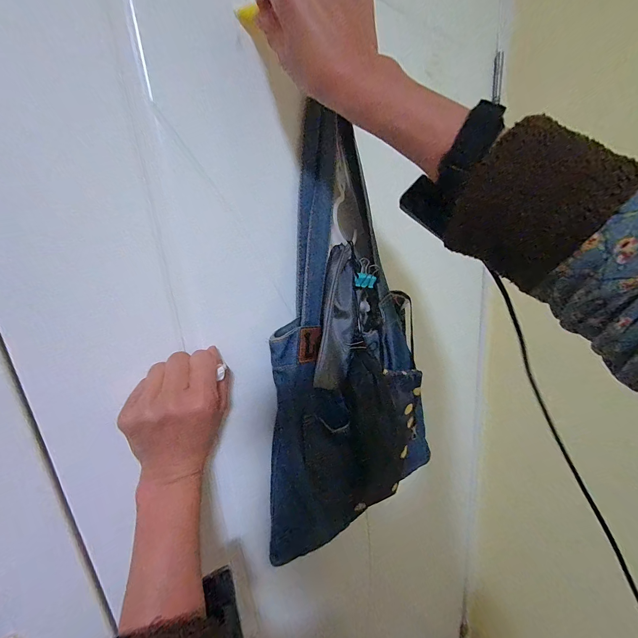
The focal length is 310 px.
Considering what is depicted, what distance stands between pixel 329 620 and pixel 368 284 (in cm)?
127.8

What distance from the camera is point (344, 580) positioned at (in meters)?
1.138

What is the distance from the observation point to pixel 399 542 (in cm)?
118.9

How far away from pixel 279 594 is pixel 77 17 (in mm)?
1395

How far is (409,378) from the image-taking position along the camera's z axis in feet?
1.487

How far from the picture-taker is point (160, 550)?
245 millimetres

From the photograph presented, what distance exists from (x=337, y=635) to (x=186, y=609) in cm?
120.8

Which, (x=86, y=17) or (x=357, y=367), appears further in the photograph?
(x=357, y=367)

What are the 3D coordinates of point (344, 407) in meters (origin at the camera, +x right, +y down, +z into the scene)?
(0.034, 0.117, 0.411)

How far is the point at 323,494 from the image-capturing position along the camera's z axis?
43.7 cm

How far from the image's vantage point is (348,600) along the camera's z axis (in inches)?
43.74

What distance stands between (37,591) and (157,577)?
14.5 cm

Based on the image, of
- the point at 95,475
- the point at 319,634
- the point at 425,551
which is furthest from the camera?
the point at 425,551

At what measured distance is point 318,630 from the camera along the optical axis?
104.9cm

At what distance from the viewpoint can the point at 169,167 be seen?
278mm

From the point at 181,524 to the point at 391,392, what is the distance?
0.289m

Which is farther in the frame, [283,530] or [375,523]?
[375,523]

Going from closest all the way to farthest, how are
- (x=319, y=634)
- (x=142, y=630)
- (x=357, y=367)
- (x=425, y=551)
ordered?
(x=142, y=630), (x=357, y=367), (x=319, y=634), (x=425, y=551)

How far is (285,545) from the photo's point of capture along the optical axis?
419 mm

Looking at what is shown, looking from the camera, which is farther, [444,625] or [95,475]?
[444,625]

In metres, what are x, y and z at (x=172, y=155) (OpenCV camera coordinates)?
(-0.131, -0.146, 0.277)

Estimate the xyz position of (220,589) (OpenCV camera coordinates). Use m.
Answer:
(-0.085, 0.233, 0.267)

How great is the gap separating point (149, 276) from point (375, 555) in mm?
1358
